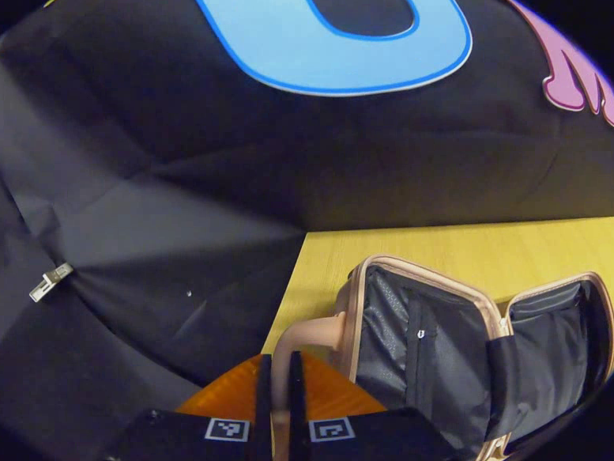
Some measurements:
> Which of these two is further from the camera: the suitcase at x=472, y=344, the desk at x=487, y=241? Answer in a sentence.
Given the suitcase at x=472, y=344 and the desk at x=487, y=241, the farther one from the lens is the desk.
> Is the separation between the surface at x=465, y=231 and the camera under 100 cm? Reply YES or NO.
YES
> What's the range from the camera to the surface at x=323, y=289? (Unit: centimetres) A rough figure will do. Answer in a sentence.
From the lens, the surface at x=323, y=289 is about 40 cm away.
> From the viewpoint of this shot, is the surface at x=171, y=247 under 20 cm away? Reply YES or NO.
NO
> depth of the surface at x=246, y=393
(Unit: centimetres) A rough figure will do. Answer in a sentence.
The surface at x=246, y=393 is at a depth of 9 cm.
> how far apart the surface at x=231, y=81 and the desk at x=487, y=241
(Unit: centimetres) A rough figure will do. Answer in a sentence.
The distance from the surface at x=231, y=81 to the desk at x=487, y=241 is 48 cm.
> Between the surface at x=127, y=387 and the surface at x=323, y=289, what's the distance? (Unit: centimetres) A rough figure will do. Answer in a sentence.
In the real scene, the surface at x=127, y=387 and the surface at x=323, y=289 are separated by 45 cm, point to point.
